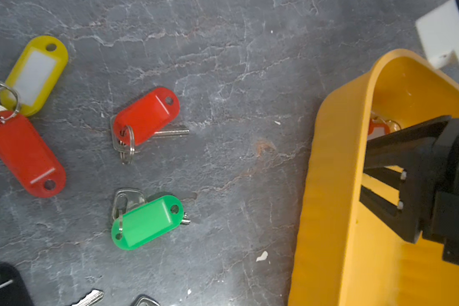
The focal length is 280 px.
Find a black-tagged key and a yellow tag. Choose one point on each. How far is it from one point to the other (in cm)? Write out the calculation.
Black-tagged key: at (1, 296), depth ≈ 15.2 cm
Yellow tag: at (40, 65), depth ≈ 16.0 cm
Gap in the image plane ≈ 12.1 cm
Depth gap = 16.0 − 15.2 = 0.8 cm
Distance = √(gap in the image plane² + depth gap²) = √(12.1² + 0.8²) = 12.1 cm
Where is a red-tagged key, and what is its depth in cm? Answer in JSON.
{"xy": [17, 144], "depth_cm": 15.2}
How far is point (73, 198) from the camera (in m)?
0.170
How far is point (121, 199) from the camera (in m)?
0.182
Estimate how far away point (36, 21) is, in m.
0.165
